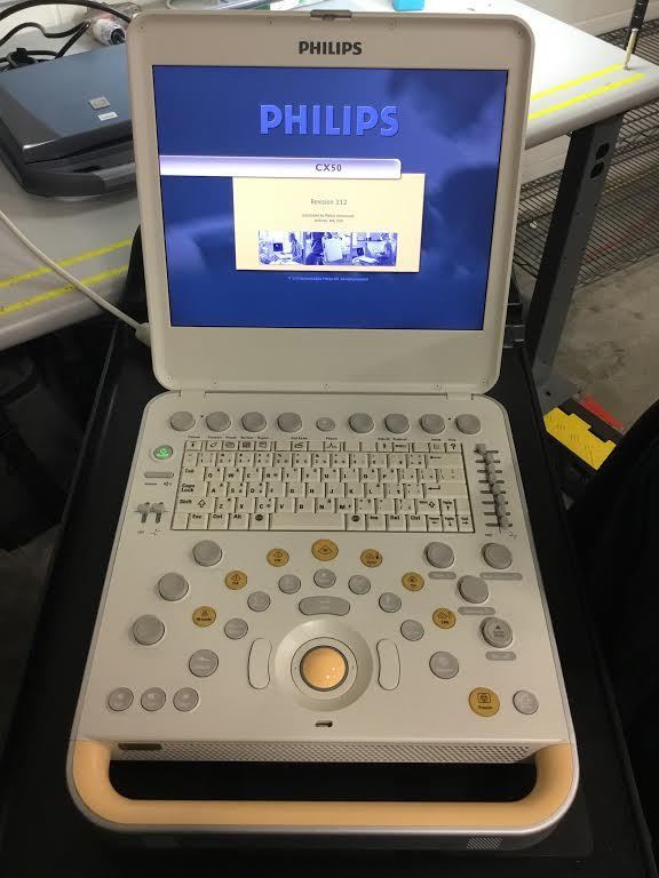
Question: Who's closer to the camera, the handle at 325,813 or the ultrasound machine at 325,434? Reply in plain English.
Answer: The nearer to the camera, of the handle at 325,813 and the ultrasound machine at 325,434, is the handle.

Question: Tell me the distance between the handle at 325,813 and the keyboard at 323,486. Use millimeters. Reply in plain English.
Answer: The vector from the handle at 325,813 to the keyboard at 323,486 has a length of 279 millimeters.

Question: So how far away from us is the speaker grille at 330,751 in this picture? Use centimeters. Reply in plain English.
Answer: From the lens, the speaker grille at 330,751 is about 88.0 centimeters away.

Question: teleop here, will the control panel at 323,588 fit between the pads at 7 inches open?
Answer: no

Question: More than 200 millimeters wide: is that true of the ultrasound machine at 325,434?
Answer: yes

